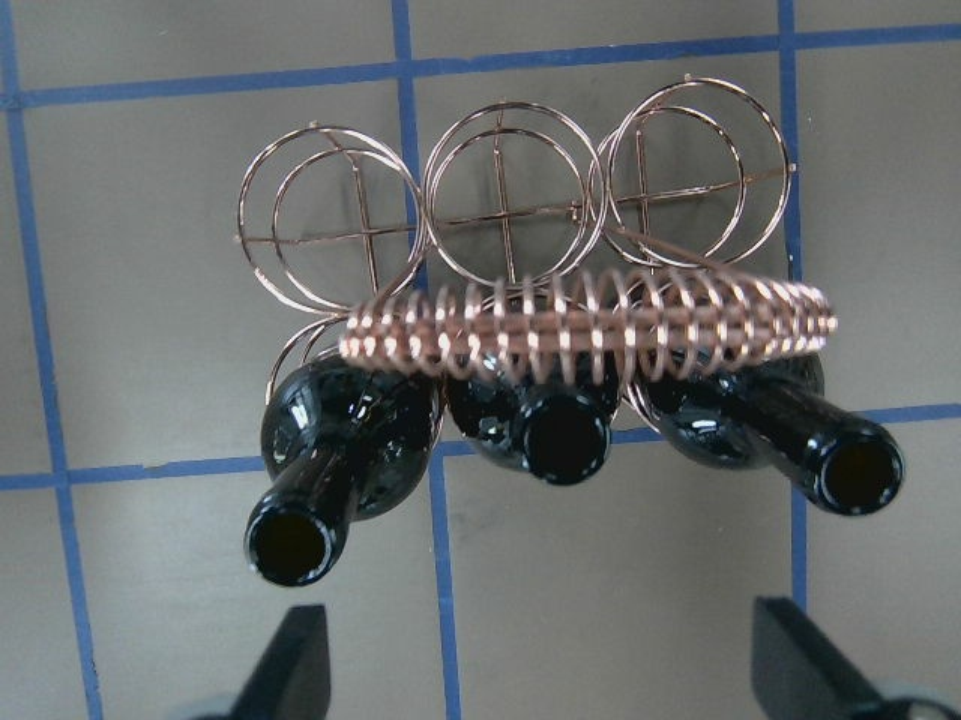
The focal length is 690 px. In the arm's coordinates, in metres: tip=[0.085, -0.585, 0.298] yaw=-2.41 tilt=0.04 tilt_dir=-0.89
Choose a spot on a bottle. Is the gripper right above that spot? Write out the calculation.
Bottle: pixel (349, 434)
Spot straight below the gripper: (503, 424)
Offset right in the image ~ -0.059 m
Offset up in the image ~ 0.029 m
Image right, in the arm's axes = (cos(yaw), sin(yaw)) = (cos(-2.41), sin(-2.41)) = (-0.744, -0.668)
Image up, in the arm's axes = (-sin(yaw), cos(yaw)) = (0.668, -0.744)
Move = offset right * image right + offset up * image up = -0.059 * (-0.744, -0.668) + 0.029 * (0.668, -0.744) = (0.063, 0.018) m
Goal = tip + move = (0.085, -0.585) + (0.063, 0.018) = (0.148, -0.567) m
Length of the move = sqrt(0.063**2 + 0.018**2) = 0.066 m
Lined up (within 0.02 m)? 0.066 >= 0.02, so no
